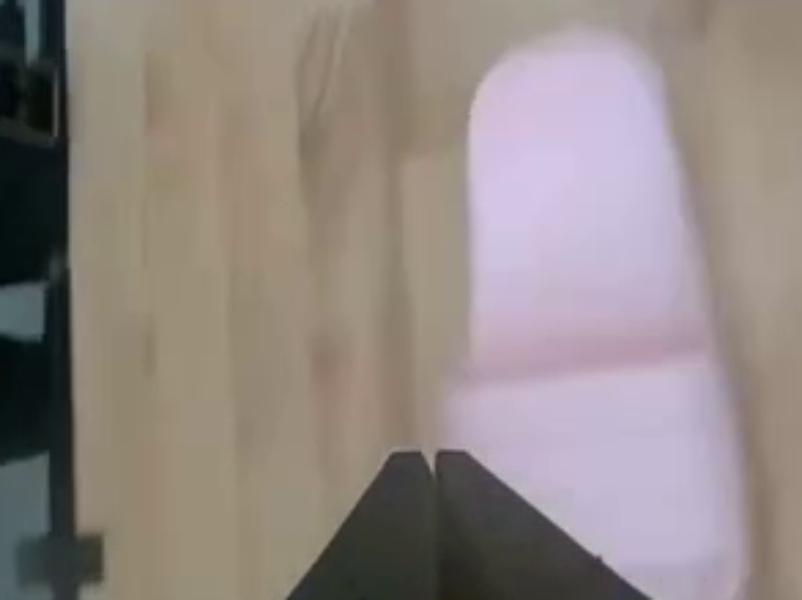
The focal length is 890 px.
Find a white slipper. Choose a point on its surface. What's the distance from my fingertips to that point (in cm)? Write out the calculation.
Where the fingertips would meet: at (432, 480), depth ≈ 10.9 cm
White slipper: at (589, 415), depth ≈ 29.5 cm
Forward = object depth − fingertip depth = 29.5 − 10.9 = 18.6 cm
Right of the fingertips ≈ 7.0 cm
Down from the fingertips ≈ 1.0 cm
Distance = √(forward² + right² + down²) = √(18.6² + 7.0² + 1.0²) = 19.9 cm
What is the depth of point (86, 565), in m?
0.463
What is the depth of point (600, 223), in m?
0.337
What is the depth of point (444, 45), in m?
0.401
